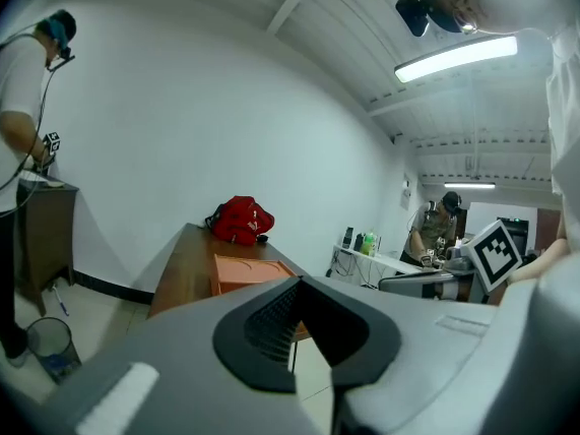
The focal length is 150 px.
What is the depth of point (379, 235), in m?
2.244
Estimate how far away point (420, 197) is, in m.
3.543
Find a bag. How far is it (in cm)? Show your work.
Position in the image: (241, 220)
Edges: (224, 204), (256, 239)
Size in pixels = sqrt((256 - 224)^2 + (239 - 204)^2) = 47 px
Physical size: about 30.8 cm
Distance = focal length * physical size / size in pixels = 150 * 30.8 / 47 = 98.3 cm
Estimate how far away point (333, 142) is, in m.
1.606
